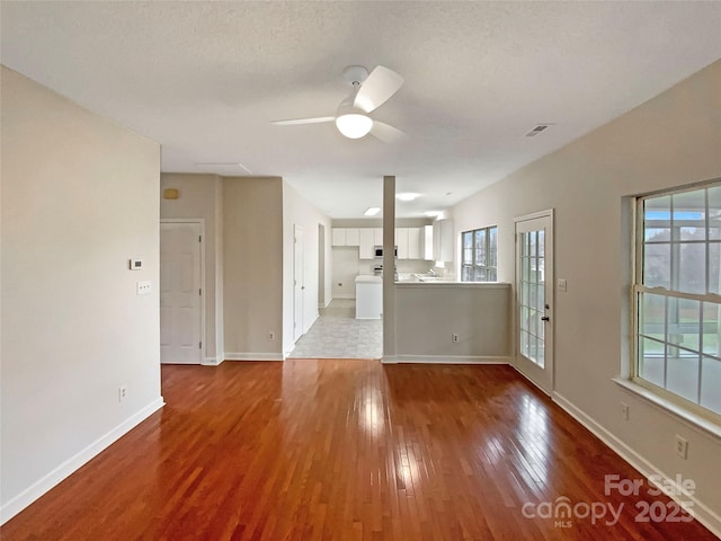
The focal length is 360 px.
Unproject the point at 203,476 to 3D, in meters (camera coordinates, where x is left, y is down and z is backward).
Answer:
(1.05, 1.37, -2.37)

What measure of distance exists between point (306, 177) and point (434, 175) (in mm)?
1725

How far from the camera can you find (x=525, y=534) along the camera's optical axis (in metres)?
1.87

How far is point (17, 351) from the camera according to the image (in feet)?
6.82

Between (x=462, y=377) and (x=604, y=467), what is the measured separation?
1919 mm

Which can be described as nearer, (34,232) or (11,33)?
(11,33)

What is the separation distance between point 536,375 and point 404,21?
3.82 meters

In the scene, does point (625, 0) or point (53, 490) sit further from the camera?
point (53, 490)

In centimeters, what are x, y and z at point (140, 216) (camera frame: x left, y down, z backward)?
(197, -48, -318)

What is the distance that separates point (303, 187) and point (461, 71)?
3.87 metres

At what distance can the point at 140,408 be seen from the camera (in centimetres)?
319

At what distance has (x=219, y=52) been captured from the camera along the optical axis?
186cm

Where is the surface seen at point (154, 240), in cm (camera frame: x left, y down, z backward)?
(197, -29, -341)

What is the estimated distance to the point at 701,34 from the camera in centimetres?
169

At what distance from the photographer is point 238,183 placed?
4902mm

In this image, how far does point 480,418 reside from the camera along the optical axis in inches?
126

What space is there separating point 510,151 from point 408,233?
6.06m

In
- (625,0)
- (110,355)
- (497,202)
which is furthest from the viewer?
(497,202)

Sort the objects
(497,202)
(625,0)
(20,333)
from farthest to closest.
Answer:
1. (497,202)
2. (20,333)
3. (625,0)

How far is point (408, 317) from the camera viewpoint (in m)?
4.84

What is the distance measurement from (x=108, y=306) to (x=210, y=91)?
1829mm

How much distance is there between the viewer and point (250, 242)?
4934 mm

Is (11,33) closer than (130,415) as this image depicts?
Yes
